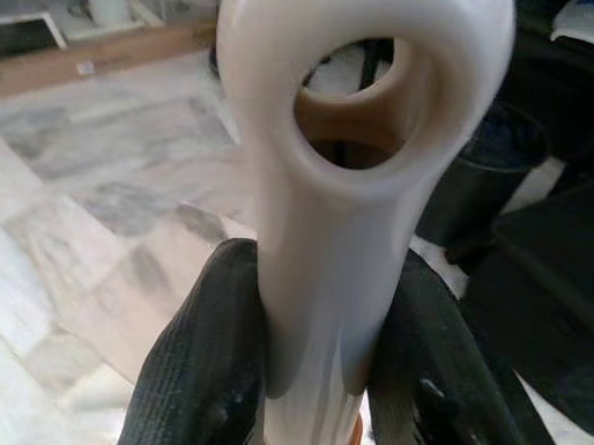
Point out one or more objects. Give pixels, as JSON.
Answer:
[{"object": "cream brush handle", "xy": [348, 180]}]

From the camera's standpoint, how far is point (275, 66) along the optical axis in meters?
0.063

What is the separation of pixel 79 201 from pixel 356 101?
4.170ft

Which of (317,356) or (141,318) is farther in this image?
(141,318)

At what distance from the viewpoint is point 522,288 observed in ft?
2.966

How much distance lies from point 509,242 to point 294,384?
0.904m

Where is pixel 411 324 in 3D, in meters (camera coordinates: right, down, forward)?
(0.017, 0.015, 0.070)

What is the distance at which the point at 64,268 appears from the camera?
1.045m

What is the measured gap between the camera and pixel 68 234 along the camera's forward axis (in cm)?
112.1

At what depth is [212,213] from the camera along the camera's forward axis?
1.212m

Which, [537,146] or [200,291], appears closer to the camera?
[200,291]

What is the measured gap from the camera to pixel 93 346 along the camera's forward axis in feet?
3.028

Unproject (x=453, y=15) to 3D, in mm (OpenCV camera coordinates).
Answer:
(20, -27, 61)

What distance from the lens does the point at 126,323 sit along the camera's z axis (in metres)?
0.965

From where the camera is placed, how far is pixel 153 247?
3.654 ft

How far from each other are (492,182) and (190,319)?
1.025m

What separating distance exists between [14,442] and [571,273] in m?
1.031

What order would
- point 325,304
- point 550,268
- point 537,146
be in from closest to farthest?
point 325,304 < point 550,268 < point 537,146
